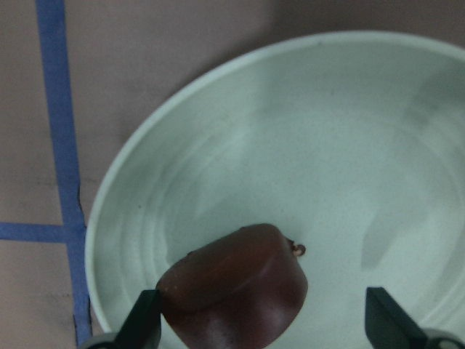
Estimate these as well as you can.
I can touch the bun with my fingertips by moving 1.2 cm to the left, 2.0 cm up and 3.1 cm back.
